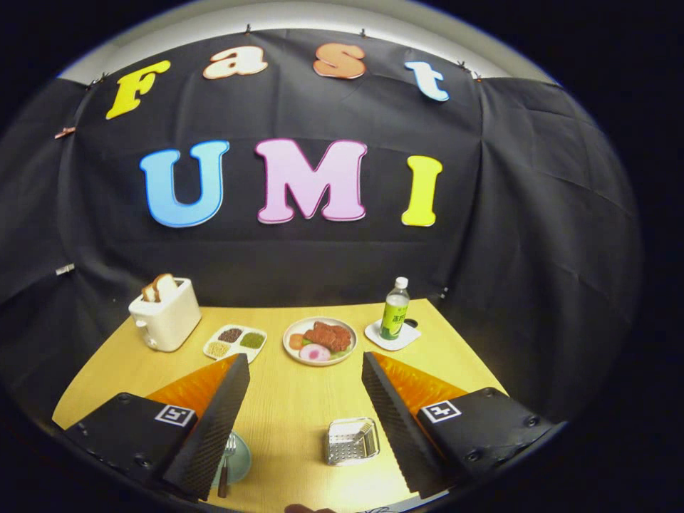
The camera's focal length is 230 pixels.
true distance the green bottle at pixel x=395, y=310 to the toaster at pixel x=165, y=317 (mm)	617
distance camera to the wooden table at pixel x=287, y=399 (mm)	404
camera range to the toaster at pixel x=165, y=317 (mm)	472
depth reading for the spot at pixel x=203, y=212 (mm)	703
depth at the green bottle at pixel x=395, y=310 (mm)	588
measured depth of the spot at pixel x=281, y=285 (mm)	862
